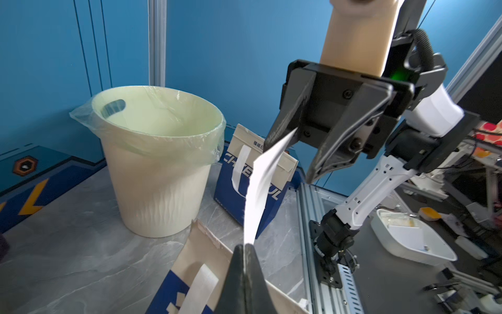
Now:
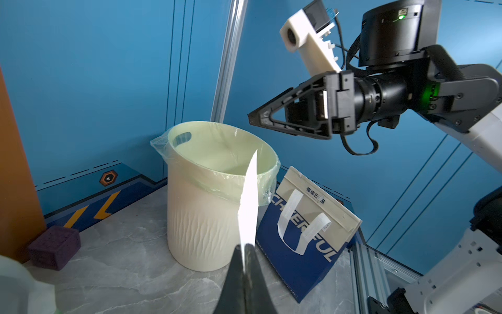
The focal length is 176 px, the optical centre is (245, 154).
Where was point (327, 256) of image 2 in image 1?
[274, 195]
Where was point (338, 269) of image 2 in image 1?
[288, 206]
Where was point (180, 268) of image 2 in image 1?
[141, 239]
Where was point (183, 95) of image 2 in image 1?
[105, 56]
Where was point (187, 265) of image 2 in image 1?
[148, 234]
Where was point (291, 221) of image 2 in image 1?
[243, 174]
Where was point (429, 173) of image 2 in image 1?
hidden
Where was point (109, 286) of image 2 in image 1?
[60, 275]
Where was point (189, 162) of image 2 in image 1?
[123, 129]
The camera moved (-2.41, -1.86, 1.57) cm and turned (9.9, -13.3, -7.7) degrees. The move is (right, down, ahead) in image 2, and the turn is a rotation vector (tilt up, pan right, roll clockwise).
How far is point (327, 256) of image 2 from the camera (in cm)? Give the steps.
Match in image 1: (274, 195)
Lens distortion: small, but non-square pixels can throw off triangulation
Estimated depth ≈ 39.4 cm
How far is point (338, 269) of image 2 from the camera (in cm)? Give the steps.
Match in image 1: (288, 206)
Lens distortion: small, but non-square pixels can throw off triangulation
Estimated depth ≈ 57.9 cm
